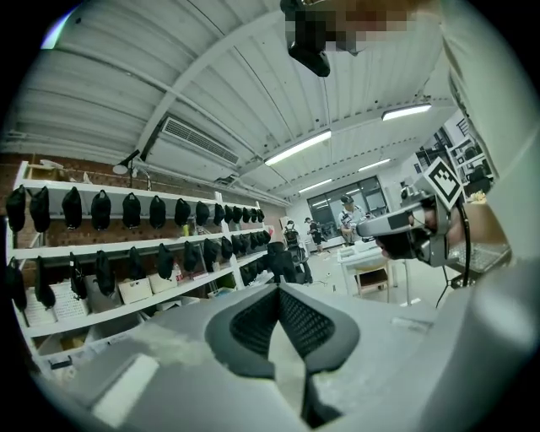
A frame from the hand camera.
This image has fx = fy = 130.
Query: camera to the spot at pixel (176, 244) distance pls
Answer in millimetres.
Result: Estimated at 963 mm.
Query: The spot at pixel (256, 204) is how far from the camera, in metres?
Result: It's 2.35 m away.
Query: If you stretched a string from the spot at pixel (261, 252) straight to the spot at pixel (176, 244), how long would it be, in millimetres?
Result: That's roughly 1314 mm.
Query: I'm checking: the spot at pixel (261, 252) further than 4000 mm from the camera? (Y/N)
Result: N.
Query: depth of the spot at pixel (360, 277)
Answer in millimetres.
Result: Around 1309 mm.
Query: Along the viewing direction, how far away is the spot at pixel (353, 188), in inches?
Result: Approximately 172 in.
